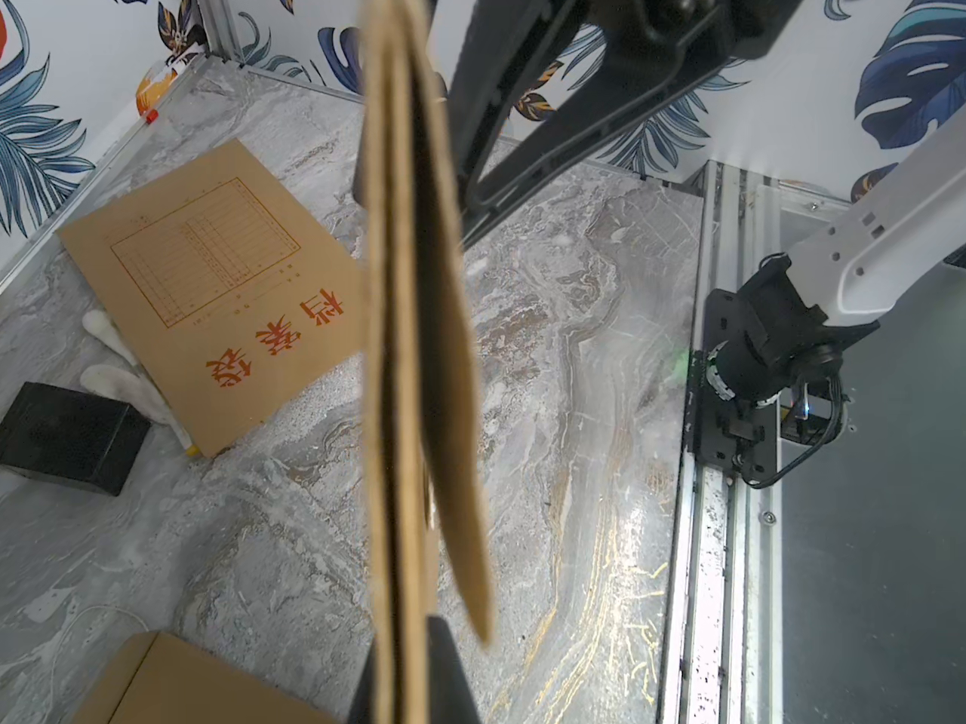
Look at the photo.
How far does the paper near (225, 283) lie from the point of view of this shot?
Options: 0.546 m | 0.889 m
0.546 m
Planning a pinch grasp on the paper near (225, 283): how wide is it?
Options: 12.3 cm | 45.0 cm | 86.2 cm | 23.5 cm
23.5 cm
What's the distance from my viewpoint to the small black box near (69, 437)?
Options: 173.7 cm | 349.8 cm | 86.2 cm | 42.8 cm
42.8 cm
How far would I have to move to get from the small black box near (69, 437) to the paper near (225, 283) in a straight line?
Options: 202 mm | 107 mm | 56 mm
202 mm
